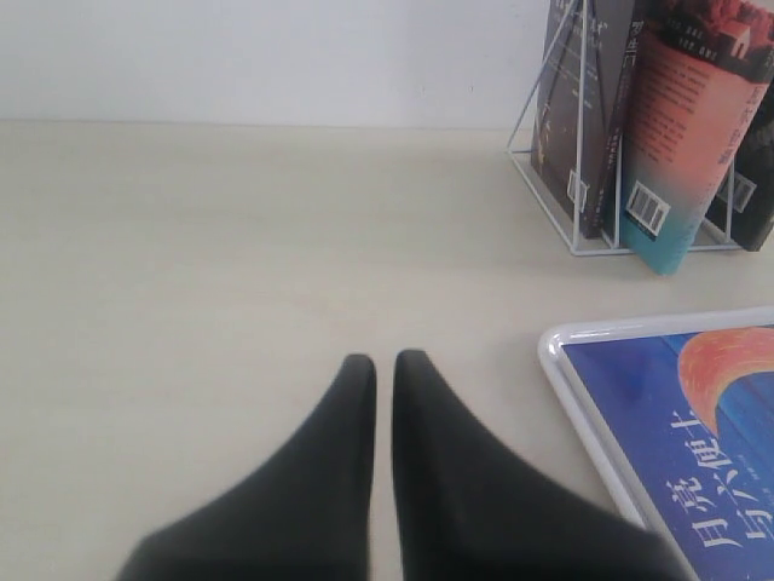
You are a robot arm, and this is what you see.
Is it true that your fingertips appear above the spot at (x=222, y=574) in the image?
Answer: Yes
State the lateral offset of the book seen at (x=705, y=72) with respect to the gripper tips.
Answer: 21.5 cm right
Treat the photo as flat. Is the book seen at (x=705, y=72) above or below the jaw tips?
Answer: Above
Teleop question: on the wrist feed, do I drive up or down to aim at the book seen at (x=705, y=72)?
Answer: Up
